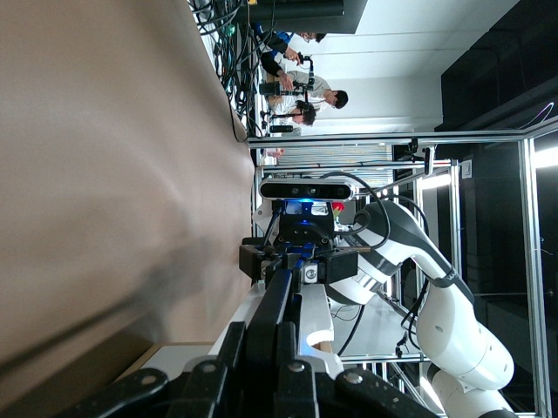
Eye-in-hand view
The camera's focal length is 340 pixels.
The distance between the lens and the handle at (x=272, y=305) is 0.167 m.
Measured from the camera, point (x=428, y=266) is 0.675 m away.
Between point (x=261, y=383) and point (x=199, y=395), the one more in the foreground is point (x=199, y=395).
